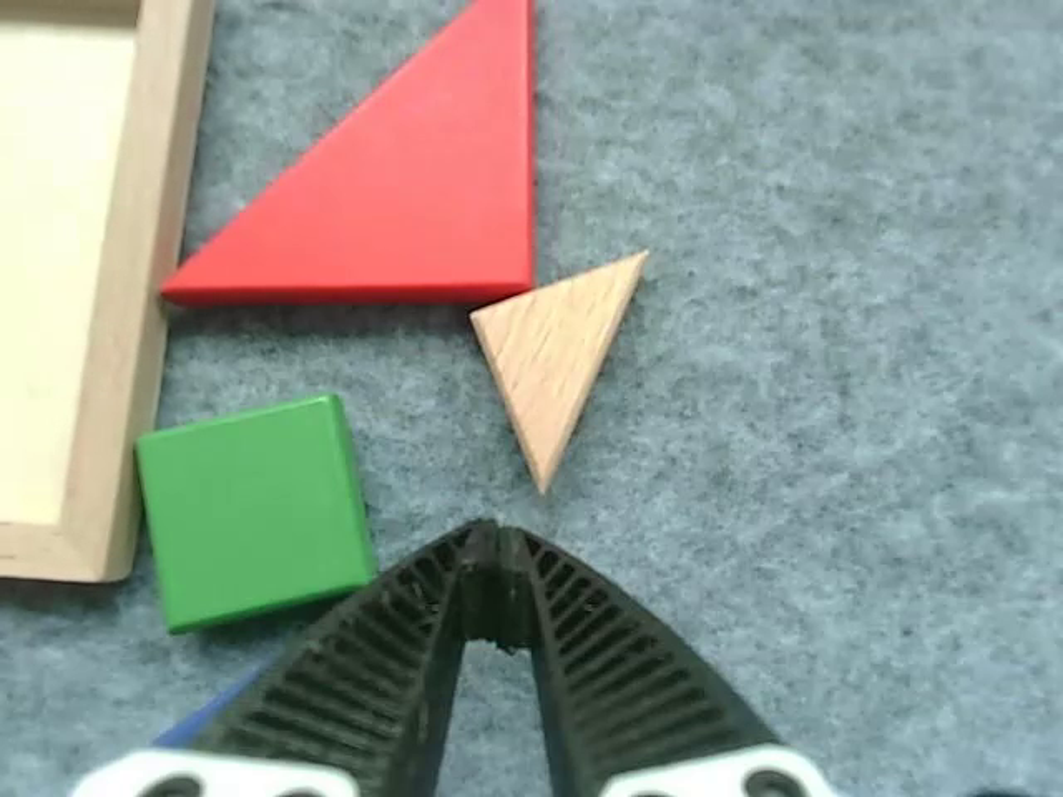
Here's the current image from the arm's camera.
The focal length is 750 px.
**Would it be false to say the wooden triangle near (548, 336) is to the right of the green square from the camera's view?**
No.

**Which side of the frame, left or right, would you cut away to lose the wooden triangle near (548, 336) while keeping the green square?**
Right.

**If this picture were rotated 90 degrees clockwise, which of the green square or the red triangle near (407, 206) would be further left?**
The green square.

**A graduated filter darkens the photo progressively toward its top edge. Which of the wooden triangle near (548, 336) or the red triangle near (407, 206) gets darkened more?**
The red triangle.

